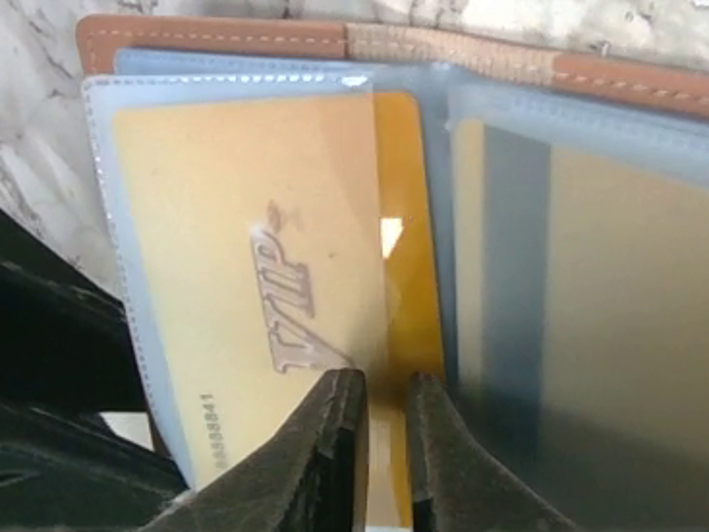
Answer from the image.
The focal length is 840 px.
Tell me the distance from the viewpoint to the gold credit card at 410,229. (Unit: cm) About 13.4 cm.
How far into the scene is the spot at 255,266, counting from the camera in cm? About 14.7 cm.
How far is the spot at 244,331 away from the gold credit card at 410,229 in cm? About 3.9 cm.
